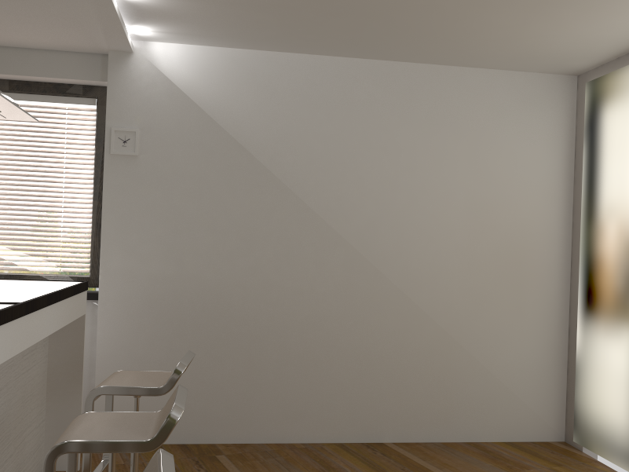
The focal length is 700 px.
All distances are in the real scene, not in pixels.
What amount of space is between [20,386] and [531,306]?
352 centimetres

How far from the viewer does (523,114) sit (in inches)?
204

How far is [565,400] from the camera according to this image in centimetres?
521

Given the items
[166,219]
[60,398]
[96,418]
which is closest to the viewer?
[96,418]

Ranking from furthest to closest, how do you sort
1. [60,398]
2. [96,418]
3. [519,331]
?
[519,331] > [60,398] > [96,418]

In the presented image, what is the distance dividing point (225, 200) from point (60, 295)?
1648 mm

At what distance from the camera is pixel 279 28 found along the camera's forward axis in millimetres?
4375

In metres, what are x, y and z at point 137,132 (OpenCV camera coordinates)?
(-1.20, -0.70, 4.74)

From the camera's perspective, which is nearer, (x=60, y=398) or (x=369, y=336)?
(x=60, y=398)

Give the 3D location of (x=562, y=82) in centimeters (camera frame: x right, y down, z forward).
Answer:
(187, -116, 523)

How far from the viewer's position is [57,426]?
13.6ft

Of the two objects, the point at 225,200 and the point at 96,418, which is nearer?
the point at 96,418

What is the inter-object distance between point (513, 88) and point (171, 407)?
3.82m

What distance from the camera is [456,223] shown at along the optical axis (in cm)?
509

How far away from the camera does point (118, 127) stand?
15.6ft

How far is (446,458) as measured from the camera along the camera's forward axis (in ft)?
15.4

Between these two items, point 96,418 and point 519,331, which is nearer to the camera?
point 96,418

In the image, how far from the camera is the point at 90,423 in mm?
2480

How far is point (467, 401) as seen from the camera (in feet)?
16.7

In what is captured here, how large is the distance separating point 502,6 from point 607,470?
9.91 ft

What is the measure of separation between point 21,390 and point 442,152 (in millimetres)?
3188

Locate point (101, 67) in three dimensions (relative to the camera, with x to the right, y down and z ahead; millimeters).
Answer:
(-1475, -1165, 4839)

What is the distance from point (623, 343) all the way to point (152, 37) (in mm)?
3693
